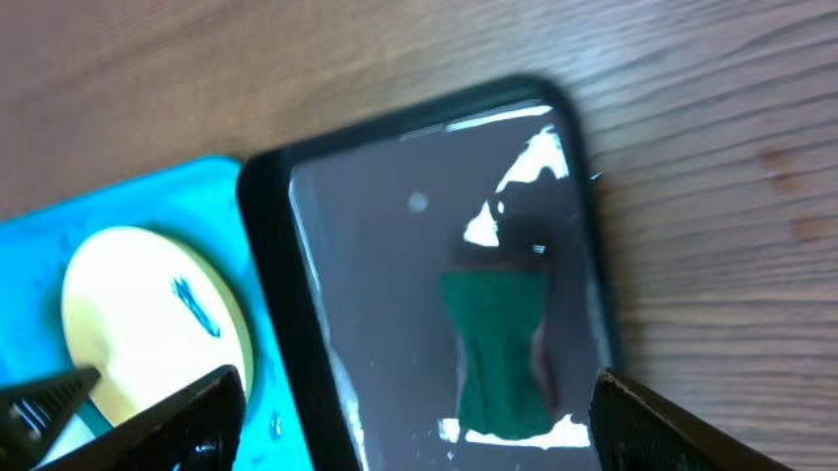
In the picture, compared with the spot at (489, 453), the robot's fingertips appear higher.
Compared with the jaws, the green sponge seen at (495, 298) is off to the right.
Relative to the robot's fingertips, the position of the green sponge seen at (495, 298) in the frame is higher.
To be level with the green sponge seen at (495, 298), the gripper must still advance 11 cm.
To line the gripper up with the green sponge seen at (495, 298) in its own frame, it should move 4 cm right and 5 cm down.
